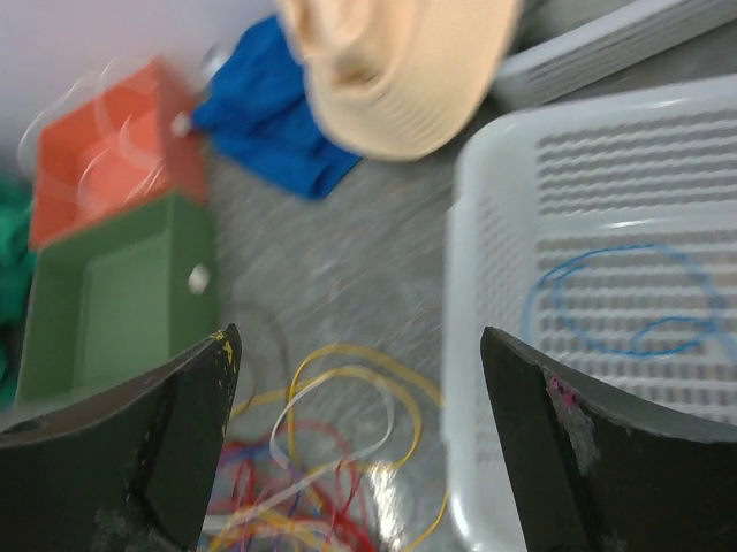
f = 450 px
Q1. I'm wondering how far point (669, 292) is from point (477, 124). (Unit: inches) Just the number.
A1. 8

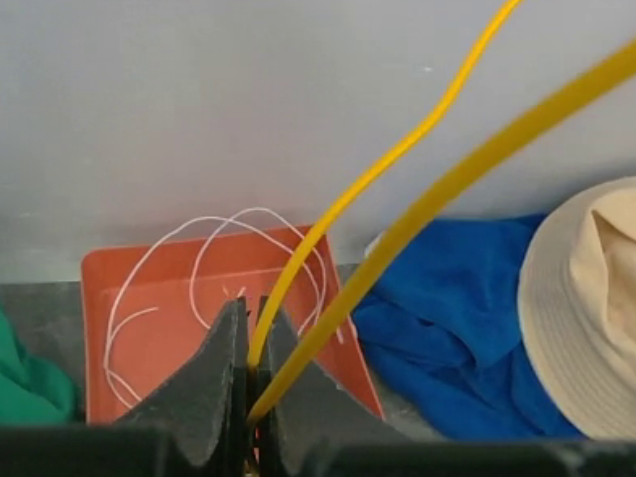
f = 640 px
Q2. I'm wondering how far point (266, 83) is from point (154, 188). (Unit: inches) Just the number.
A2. 5

